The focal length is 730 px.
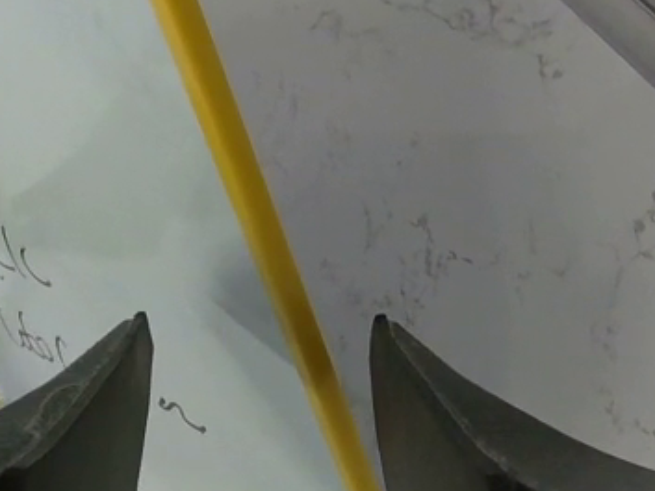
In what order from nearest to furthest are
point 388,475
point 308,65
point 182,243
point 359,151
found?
1. point 388,475
2. point 182,243
3. point 359,151
4. point 308,65

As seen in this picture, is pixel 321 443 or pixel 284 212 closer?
pixel 321 443

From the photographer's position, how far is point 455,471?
83mm

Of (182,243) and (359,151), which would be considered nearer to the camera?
(182,243)

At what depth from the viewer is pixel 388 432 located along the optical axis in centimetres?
12.5

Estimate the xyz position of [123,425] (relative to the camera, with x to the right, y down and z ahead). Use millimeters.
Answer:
(-33, 29, 114)

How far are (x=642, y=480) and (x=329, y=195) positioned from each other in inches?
9.70

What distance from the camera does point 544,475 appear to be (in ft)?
0.247

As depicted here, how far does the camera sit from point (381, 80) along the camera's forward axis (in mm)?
294

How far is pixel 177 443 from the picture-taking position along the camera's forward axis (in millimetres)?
236

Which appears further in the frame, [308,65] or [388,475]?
[308,65]

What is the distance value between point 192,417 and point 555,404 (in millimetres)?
113

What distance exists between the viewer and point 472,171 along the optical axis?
0.853ft

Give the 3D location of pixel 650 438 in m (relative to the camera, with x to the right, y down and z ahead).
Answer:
(0.091, 0.055, 0.212)

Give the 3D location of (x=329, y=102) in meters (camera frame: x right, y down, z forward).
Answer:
(0.000, -0.062, 0.316)

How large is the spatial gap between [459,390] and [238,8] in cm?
30.6

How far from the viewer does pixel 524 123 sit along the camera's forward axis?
0.808ft

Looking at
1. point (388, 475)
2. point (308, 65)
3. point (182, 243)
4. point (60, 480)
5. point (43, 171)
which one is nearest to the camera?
point (60, 480)

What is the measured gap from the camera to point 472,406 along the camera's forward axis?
0.099 metres

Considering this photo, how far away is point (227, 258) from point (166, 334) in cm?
5.6

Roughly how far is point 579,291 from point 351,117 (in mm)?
123

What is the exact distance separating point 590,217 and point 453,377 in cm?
13.4

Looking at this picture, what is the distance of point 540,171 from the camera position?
0.241m
